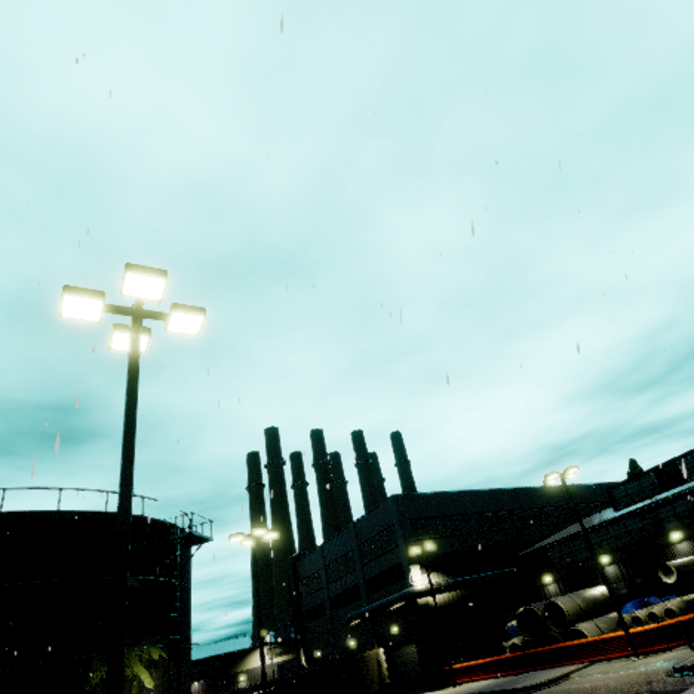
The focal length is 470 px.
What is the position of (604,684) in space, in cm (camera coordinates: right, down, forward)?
(1145, 1501, 1934)

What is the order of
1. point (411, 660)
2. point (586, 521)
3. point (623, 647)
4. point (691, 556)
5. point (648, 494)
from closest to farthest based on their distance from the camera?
point (623, 647) → point (691, 556) → point (648, 494) → point (411, 660) → point (586, 521)

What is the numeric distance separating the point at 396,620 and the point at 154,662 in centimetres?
2310

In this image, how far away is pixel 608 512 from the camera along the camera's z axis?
4045 cm

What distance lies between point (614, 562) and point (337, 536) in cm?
2793

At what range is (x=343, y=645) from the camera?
4707cm

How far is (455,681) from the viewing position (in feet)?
109

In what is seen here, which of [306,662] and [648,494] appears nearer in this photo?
[648,494]

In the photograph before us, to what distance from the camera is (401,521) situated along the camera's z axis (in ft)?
135

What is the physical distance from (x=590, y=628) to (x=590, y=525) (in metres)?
9.62

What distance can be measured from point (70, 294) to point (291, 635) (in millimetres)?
84108

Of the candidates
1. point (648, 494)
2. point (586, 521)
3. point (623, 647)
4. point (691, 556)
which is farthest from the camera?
point (586, 521)

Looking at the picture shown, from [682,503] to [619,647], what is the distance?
11352 millimetres

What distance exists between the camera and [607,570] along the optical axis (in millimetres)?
33241

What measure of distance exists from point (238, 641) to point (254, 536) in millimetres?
68441

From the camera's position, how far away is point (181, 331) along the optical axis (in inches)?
410

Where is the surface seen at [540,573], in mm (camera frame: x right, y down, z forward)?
(16736, 19540, 38346)

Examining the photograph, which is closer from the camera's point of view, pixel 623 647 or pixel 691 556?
pixel 623 647

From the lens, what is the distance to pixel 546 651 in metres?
27.4

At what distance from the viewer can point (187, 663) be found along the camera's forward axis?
26.4 meters

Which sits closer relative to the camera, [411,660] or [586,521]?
[411,660]

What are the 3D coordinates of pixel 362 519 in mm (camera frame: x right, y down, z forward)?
(1877, 17505, 46938)

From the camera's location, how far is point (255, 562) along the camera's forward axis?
24317mm
